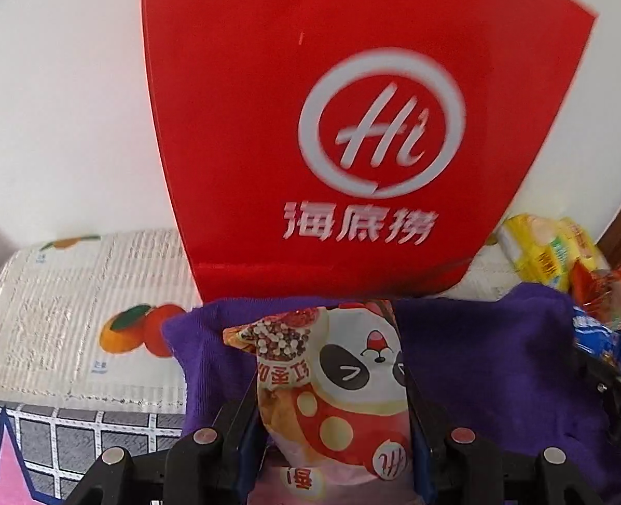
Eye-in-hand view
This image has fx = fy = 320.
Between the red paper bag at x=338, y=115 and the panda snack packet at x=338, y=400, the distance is 12.1 centimetres.
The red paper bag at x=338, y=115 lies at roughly 14.0 centimetres from the camera.
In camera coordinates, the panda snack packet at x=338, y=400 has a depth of 7.8 centimetres.
